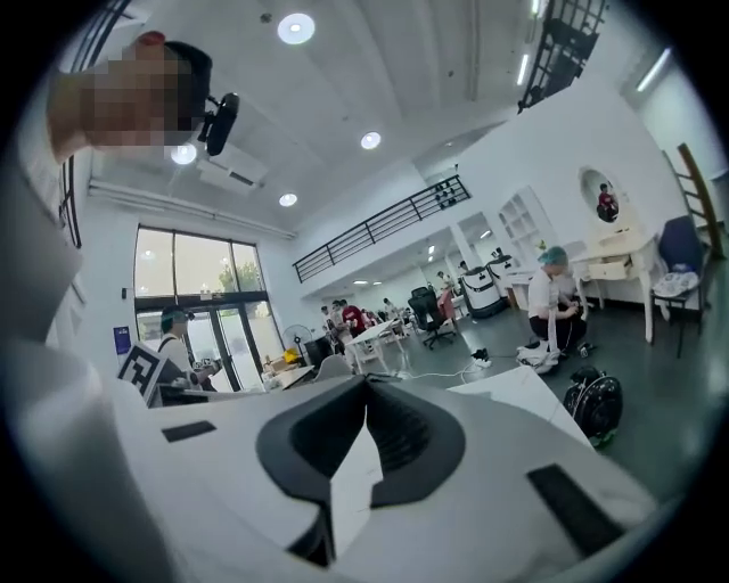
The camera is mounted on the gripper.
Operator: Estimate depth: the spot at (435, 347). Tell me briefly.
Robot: It's 295 centimeters away.
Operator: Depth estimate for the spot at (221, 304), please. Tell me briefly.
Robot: It's 347 centimeters away.
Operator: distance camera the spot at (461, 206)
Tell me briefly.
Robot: 389 centimeters, roughly.
